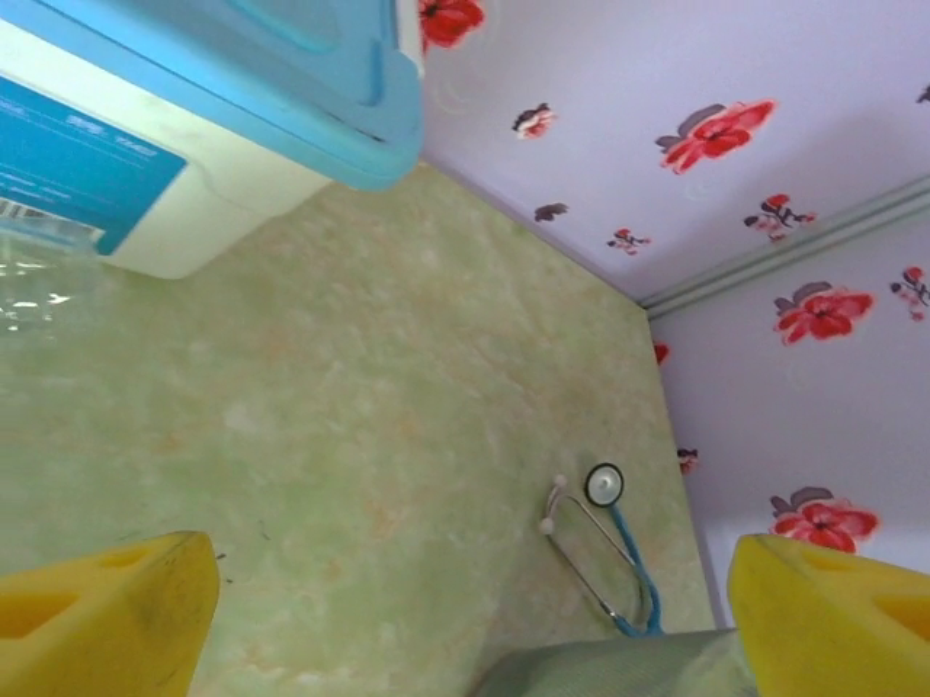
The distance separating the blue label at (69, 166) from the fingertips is 233 millimetres.
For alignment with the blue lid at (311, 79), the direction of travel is left.
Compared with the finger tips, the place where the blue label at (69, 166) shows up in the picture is higher.
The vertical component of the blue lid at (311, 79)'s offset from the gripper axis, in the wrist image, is 57 millimetres up.
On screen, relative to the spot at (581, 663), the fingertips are higher.
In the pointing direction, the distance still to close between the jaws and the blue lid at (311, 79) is 157 millimetres.
